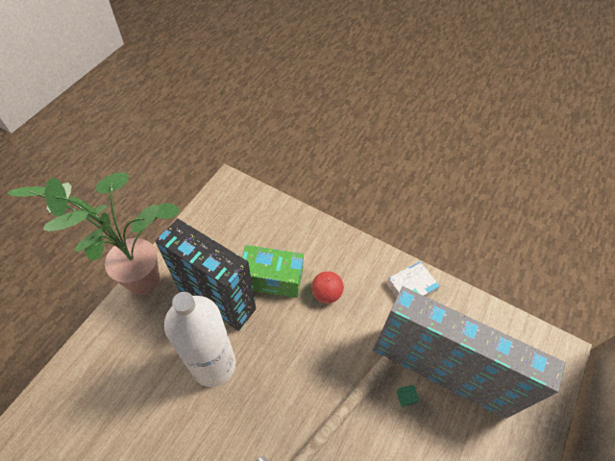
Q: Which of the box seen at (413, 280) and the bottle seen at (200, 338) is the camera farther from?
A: The box
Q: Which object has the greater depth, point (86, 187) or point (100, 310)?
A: Point (86, 187)
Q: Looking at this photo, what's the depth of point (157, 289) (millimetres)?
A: 1028 millimeters
